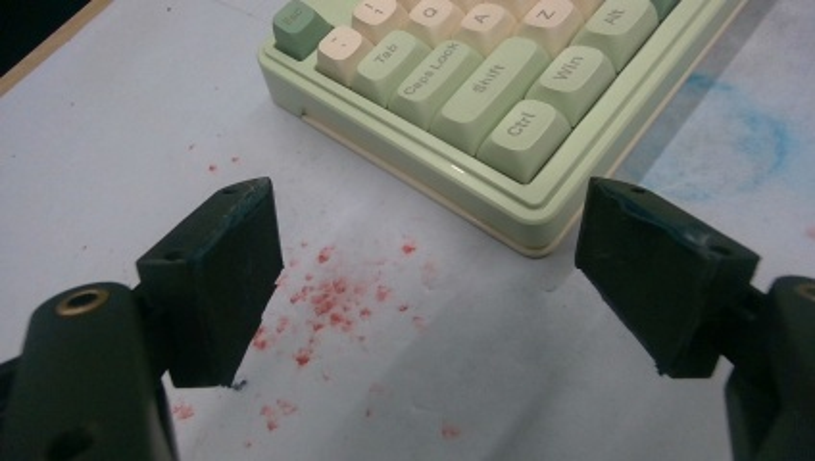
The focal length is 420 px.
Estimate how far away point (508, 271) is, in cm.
12.9
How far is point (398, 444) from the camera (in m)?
0.12
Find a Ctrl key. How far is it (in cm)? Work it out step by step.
Pixel: (527, 137)
Edge pixels: (499, 171), (551, 106)
Size in pixels = √((551 − 499)² + (171 − 106)²) = 83 px
Real size ≈ 2.3 cm
Distance = focal length × real size / size in pixels = 420 × 2.3 / 83 = 11.6 cm
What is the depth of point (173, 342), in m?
0.07
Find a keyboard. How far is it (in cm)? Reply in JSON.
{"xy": [496, 98], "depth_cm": 12.3}
